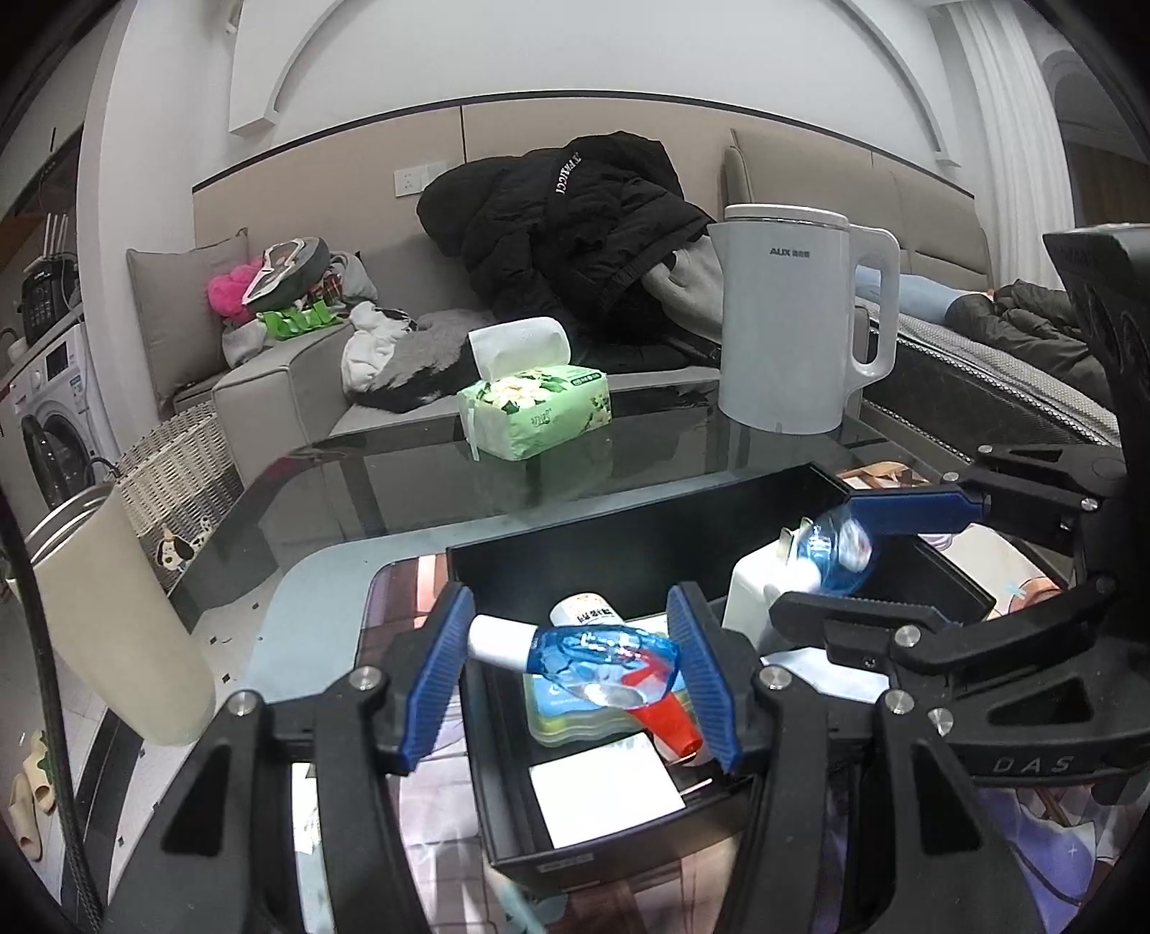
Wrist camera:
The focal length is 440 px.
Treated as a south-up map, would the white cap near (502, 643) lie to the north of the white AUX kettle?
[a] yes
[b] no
[a] yes
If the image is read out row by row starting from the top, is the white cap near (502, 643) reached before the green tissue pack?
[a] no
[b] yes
[a] no
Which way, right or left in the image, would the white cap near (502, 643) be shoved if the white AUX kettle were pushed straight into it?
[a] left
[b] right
[a] left
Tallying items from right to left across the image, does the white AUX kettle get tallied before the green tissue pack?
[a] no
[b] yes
[b] yes
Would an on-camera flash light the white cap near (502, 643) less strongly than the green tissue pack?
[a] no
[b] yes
[a] no
